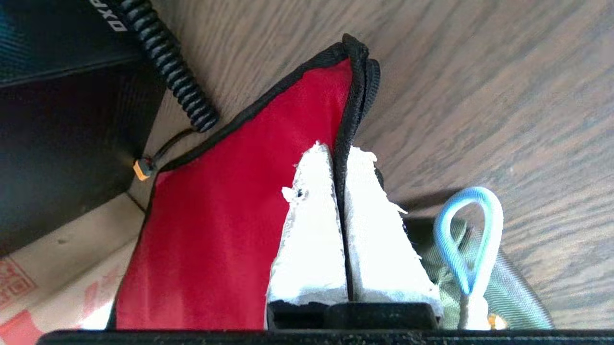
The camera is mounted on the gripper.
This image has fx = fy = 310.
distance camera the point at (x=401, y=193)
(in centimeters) I'd estimate 21.3 cm.
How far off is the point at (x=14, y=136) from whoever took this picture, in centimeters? About 20.3 cm.
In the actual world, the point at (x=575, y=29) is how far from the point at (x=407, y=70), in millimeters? Estimated: 72 mm.
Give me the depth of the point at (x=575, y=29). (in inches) Somewhere near 5.2 in.
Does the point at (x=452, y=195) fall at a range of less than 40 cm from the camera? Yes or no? Yes
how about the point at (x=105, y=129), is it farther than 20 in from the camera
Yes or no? No
